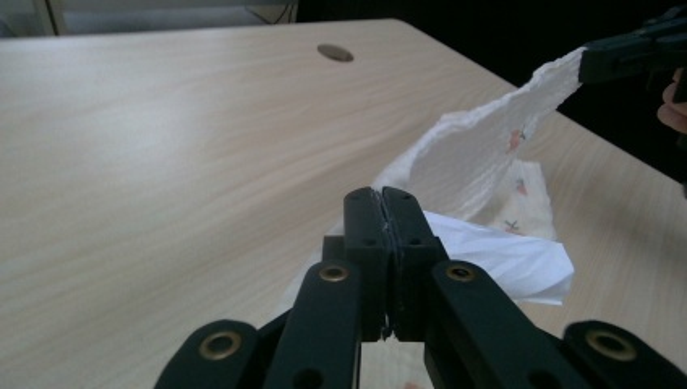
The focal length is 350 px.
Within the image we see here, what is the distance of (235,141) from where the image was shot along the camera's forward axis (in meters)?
0.278

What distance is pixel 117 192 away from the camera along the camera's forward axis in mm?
215

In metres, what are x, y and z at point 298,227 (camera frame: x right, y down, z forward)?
(-0.030, 0.022, 0.234)

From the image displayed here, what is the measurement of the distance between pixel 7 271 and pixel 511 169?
1.285 ft

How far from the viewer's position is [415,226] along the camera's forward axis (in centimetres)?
8.5

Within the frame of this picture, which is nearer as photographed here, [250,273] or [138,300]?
[138,300]

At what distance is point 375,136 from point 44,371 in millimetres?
279

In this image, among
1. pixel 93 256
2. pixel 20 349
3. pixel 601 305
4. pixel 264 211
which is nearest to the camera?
pixel 20 349

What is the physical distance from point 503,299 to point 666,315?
315 mm

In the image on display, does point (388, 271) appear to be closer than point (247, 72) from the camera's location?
Yes

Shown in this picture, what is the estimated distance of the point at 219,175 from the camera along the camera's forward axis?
0.248 m

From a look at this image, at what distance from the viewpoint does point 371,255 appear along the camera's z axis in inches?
3.01

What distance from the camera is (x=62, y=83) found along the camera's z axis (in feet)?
0.890

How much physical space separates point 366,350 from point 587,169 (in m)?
0.377

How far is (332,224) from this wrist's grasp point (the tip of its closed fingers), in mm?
133

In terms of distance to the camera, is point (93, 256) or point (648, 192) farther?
point (648, 192)

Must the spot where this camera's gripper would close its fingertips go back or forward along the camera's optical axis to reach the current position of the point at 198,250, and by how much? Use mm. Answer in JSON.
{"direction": "forward", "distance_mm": 88}

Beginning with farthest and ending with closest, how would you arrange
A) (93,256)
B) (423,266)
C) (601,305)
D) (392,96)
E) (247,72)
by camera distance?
(392,96), (247,72), (601,305), (93,256), (423,266)

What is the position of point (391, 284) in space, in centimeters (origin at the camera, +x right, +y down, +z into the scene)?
(1.1, 2.0, 8.0)

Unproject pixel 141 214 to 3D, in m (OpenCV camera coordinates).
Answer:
(-0.120, 0.012, 0.208)

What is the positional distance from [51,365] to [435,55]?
1.871ft

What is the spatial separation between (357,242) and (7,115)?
0.283 metres

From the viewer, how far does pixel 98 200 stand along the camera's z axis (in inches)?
8.15

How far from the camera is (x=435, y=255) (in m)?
0.076

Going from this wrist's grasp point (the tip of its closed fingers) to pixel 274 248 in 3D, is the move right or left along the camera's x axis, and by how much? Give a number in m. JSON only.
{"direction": "left", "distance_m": 0.052}

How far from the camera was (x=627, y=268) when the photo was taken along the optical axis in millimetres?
301

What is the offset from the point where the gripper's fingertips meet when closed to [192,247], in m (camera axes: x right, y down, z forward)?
(-0.097, 0.023, 0.089)
